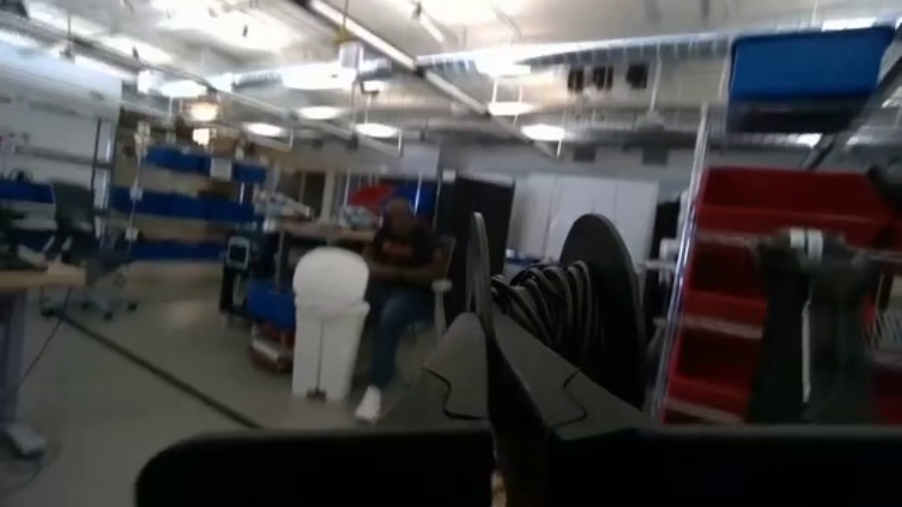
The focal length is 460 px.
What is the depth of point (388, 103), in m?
5.31
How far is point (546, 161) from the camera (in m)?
5.26
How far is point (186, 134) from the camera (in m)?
5.34
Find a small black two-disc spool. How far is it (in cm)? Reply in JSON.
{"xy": [615, 378], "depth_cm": 13.1}
